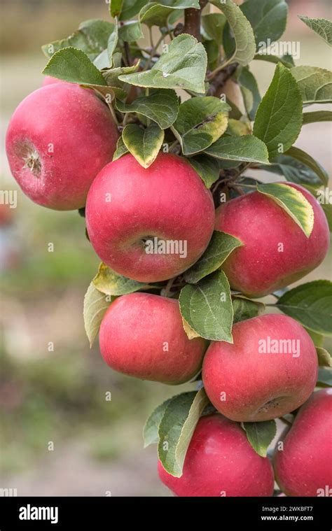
**Tell me how wide the green leaf at pixel (279, 113) is.
1) 1.3 cm 2) 0.6 cm 3) 5.8 cm 4) 2.7 cm**
4)

**How wide is the red apple at pixel (150, 217), so I know how far to open the claw?
1) 5.0 cm 2) 7.6 cm**
2)

**Tell me how long the green leaf at pixel (279, 113) is, end to end.
1) 5.5 cm 2) 10.6 cm**
1)

**How far off is the green leaf at pixel (279, 113) from whoever took this picture?
1) 31.1 cm 2) 15.4 cm 3) 62.7 cm 4) 7.6 cm**
3)

